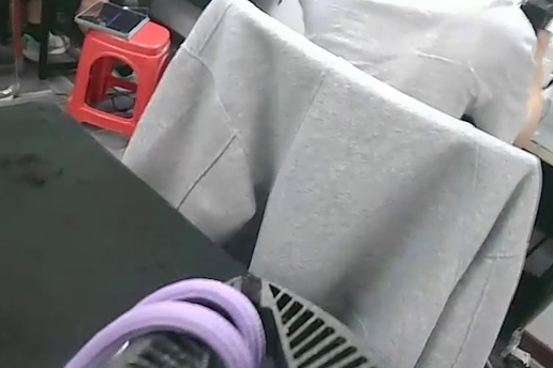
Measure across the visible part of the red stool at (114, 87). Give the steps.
Actual size ≈ 32.3 cm
Opposite edges: (103, 128), (129, 39)
Apparent size = √((129 - 103)² + (128 - 39)²) = 93 px
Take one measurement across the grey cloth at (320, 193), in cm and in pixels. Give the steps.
Actual size ≈ 55.5 cm
Opposite edges: (150, 101), (511, 297)
Apparent size = √((511 - 150)² + (297 - 101)²) = 411 px
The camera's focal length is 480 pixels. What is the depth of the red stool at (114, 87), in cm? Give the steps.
Distance = focal length · actual size / apparent size = 480 · 32.3 / 93 = 166.7 cm
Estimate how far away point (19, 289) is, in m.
0.47
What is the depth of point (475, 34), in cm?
74.0
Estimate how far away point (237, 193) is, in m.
0.69
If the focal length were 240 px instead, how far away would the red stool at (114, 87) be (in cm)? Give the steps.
Distance = focal length · actual size / apparent size = 240 · 32.3 / 93 = 83.4 cm
